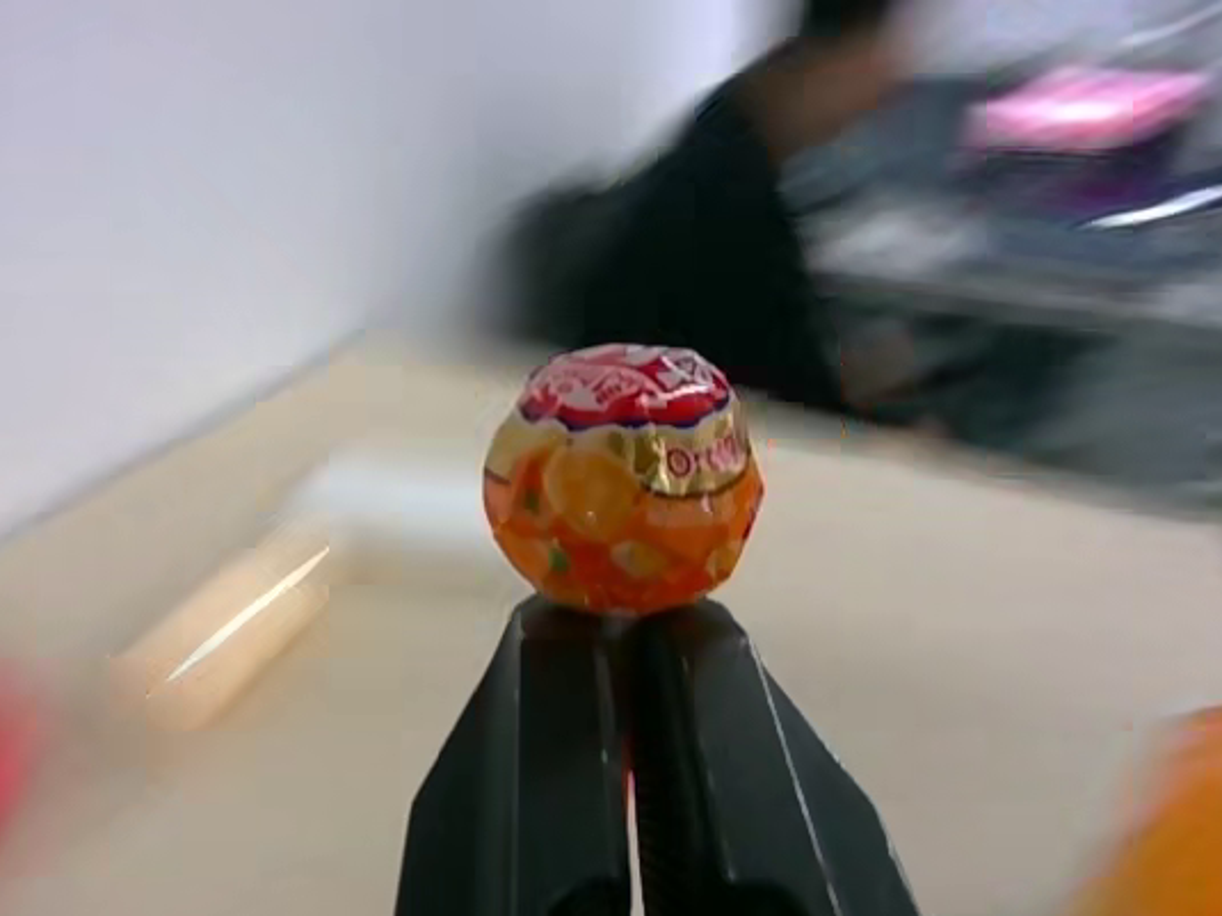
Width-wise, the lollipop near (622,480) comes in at 26 mm.
